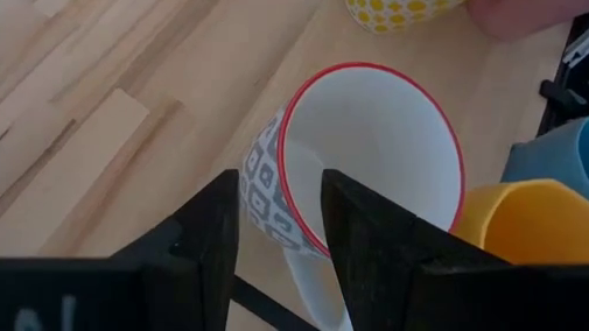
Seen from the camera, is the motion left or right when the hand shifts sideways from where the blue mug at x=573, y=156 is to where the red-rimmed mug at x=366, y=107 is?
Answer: Left.
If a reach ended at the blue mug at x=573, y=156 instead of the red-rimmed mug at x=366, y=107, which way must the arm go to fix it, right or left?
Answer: Left.
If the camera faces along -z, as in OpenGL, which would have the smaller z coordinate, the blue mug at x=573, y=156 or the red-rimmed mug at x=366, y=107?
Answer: The blue mug.
